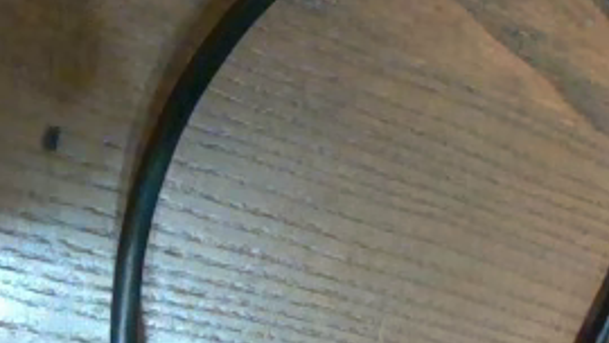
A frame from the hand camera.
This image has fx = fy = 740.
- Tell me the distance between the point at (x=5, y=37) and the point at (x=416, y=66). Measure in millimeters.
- 70 mm.
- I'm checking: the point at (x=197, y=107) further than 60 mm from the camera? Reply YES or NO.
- YES.
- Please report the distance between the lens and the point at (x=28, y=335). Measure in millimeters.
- 143 mm.
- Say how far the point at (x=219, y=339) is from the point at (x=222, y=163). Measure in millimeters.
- 38 mm.
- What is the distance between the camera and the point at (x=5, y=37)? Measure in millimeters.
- 123 mm.
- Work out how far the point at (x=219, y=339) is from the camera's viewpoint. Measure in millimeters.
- 152 mm.
